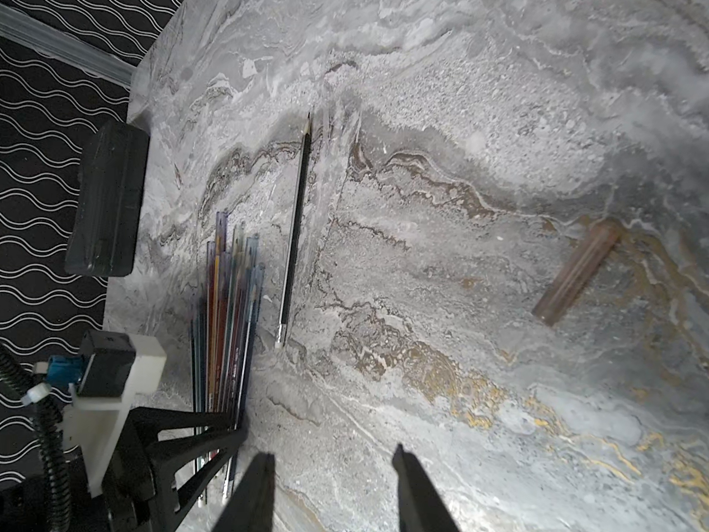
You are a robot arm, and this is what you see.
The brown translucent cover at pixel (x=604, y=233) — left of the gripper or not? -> Nope
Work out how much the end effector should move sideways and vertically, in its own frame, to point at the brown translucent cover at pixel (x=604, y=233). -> Right: 11.4 cm, then up: 2.6 cm
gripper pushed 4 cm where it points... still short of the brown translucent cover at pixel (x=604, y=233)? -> Yep
